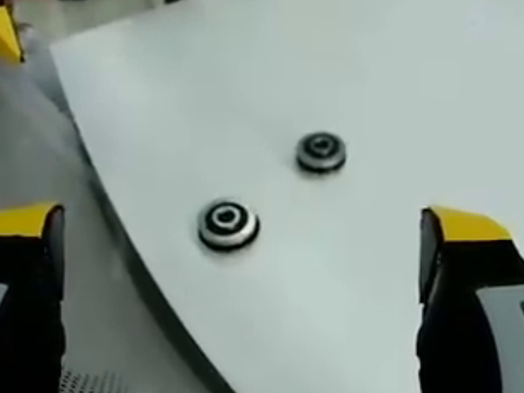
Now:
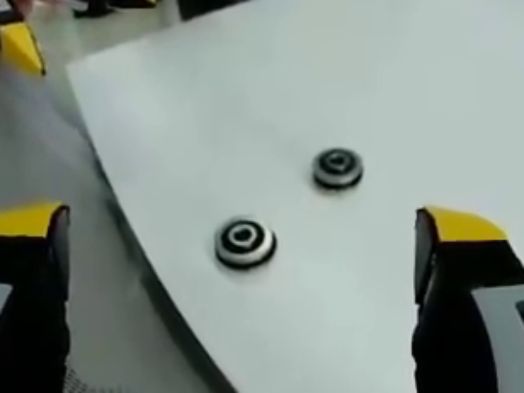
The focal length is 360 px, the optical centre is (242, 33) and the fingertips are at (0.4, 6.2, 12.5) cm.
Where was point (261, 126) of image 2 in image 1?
[245, 109]
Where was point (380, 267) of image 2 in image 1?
[364, 254]
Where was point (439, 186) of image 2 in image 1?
[424, 175]
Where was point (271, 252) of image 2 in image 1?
[254, 234]
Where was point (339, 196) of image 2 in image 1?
[322, 180]
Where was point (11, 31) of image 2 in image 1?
out of view
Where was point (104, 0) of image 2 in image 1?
out of view
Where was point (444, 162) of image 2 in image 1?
[430, 151]
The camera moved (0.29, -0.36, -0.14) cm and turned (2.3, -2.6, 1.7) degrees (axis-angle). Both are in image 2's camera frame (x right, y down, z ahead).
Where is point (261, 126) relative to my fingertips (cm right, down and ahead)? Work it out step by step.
Match in image 1: (245, 109)
Lens distortion: small
Corrected for the turn = (245, 109) rotated by (-2.3, 2.6, -1.7) degrees = (264, 124)
Shift in x = 264 - 261 = 3 px, too small to triangulate
Estimated depth ≈ 37.7 cm
Right of the camera ≈ 2.0 cm
Down from the camera ≈ 10.0 cm
Offset = (right, down, depth) - fingertips = (2.0, 10.0, 37.7) - (0.4, 6.2, 12.5) = (1.6, 3.8, 25.2) cm
Between the fingers? no
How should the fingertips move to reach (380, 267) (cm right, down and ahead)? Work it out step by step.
Match in image 1: (364, 254)
Lens distortion: too large to triangulate
Estimated depth ≈ 19.6 cm
Right of the camera ≈ 9.5 cm
Down from the camera ≈ 16.1 cm
Offset = (right, down, depth) - fingertips = (9.5, 16.1, 19.6) - (0.4, 6.2, 12.5) = (9.1, 9.9, 7.1) cm
Between the fingers? no
